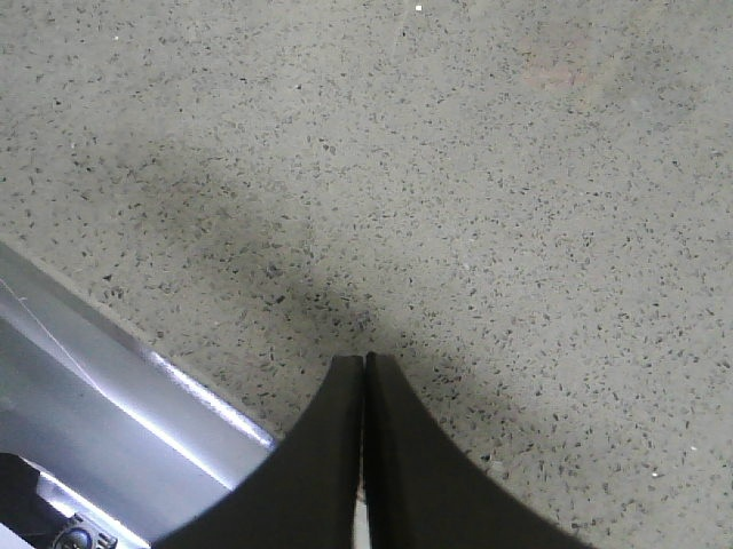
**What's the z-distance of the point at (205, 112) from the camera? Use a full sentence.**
In this image, the depth of the point at (205, 112) is roughly 0.263 metres.

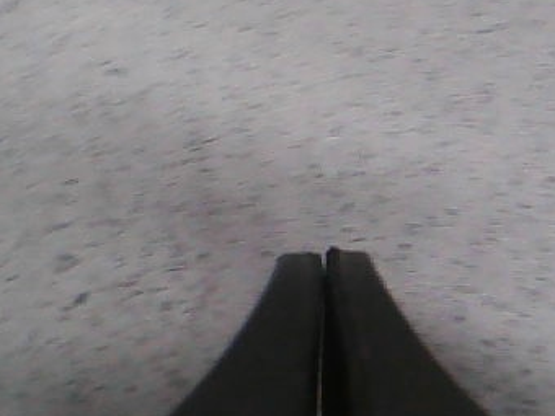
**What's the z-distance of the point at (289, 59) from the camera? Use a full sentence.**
In this image, the depth of the point at (289, 59) is roughly 0.280 metres.

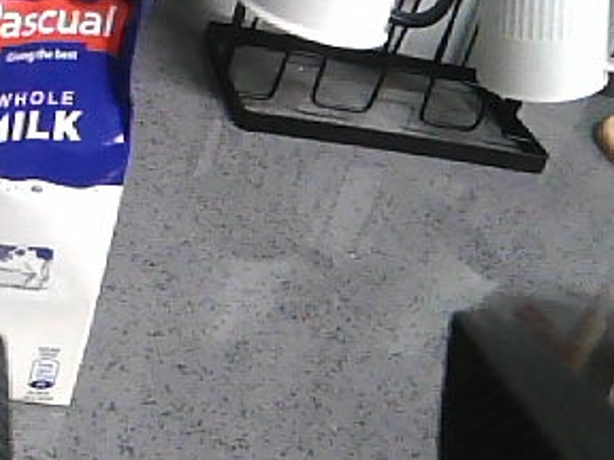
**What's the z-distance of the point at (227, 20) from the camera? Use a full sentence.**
In this image, the depth of the point at (227, 20) is roughly 0.794 metres.

